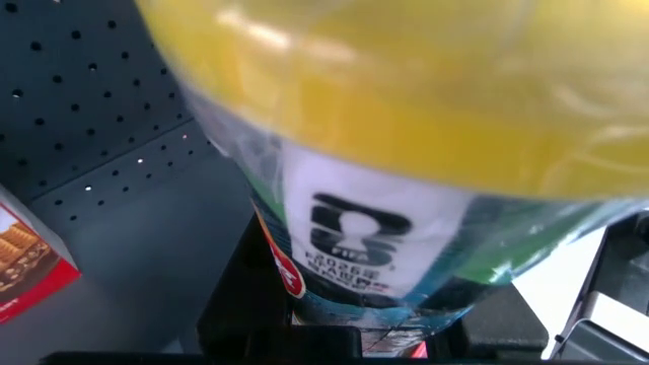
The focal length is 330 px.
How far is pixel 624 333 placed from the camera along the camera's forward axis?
0.480 meters

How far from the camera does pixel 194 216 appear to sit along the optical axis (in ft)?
1.086

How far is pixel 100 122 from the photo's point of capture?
27.5 cm

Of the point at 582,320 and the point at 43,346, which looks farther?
the point at 582,320

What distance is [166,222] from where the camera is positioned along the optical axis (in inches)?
12.70

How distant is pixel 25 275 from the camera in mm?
239

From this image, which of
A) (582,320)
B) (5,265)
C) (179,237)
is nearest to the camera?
(5,265)

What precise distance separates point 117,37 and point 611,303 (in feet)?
2.298

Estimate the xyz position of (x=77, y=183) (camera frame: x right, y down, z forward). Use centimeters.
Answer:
(-21.8, -0.3, 28.7)

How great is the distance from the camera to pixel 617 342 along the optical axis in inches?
18.74

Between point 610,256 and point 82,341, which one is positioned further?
point 610,256

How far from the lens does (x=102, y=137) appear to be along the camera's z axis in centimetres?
28.3

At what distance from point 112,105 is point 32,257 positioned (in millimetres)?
128

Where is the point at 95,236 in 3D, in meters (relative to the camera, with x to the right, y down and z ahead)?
(-0.212, 0.046, 0.302)

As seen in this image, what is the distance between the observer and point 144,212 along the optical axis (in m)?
0.325

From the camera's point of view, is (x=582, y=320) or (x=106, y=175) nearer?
(x=106, y=175)

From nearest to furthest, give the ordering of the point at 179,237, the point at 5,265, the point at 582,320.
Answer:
the point at 5,265 → the point at 179,237 → the point at 582,320

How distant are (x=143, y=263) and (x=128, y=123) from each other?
0.125 m

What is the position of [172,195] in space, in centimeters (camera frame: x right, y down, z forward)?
(-15.9, 0.9, 34.2)

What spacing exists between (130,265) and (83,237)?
54 millimetres

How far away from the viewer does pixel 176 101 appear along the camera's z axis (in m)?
0.319

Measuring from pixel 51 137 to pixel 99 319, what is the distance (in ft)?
0.484

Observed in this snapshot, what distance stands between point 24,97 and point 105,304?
0.543ft
